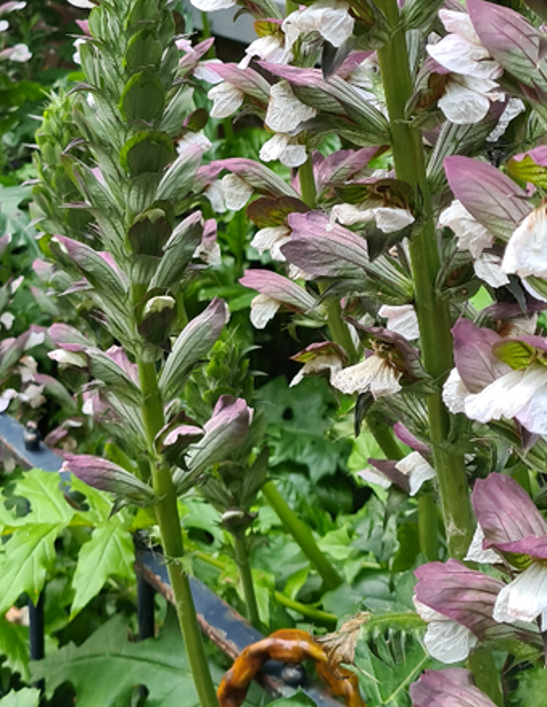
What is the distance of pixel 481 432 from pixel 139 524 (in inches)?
25.5

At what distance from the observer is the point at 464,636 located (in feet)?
2.39

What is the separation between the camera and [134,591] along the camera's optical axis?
2.06m

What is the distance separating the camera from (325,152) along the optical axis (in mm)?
1193

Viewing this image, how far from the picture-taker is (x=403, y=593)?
1411mm

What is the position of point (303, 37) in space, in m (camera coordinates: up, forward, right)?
(0.24, 0.85, 0.02)

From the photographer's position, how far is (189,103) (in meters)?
1.17

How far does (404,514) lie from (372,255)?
79cm

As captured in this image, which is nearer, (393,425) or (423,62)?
(423,62)

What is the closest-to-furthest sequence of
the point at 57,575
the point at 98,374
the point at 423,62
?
1. the point at 423,62
2. the point at 98,374
3. the point at 57,575

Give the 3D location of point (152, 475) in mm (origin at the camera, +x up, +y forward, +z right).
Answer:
(-124, 1259, -126)

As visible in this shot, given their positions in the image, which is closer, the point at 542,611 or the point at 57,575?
the point at 542,611

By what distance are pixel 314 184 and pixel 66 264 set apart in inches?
19.5

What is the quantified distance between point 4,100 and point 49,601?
185 cm

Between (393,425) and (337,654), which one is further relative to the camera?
(393,425)

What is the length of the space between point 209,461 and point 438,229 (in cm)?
46

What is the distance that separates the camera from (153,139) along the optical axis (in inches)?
44.2

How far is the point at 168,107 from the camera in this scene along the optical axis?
1.15m

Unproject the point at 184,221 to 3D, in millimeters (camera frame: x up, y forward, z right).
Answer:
(138, 1212, -92)

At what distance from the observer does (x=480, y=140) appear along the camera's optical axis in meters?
0.83

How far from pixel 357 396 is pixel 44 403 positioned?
4.73 ft

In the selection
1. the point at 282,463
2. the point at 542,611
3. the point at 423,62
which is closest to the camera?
the point at 542,611

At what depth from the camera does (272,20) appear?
102cm
